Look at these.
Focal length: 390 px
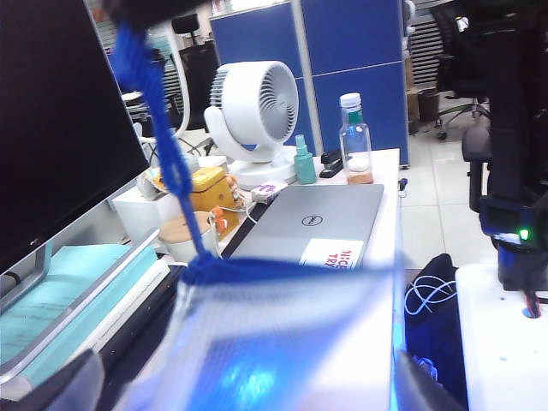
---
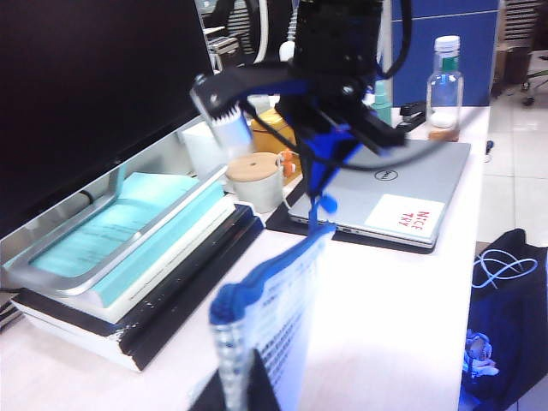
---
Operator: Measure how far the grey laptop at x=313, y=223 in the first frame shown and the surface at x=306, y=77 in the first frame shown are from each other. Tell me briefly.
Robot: roughly 1.94 m
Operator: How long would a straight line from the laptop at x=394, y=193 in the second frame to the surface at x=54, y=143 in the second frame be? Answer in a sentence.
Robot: I'd say 0.48 m.
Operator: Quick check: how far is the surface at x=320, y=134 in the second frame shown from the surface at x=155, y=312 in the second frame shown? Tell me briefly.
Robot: Estimated: 0.31 m.
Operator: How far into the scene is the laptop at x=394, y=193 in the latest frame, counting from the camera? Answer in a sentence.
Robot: The depth is 0.63 m.
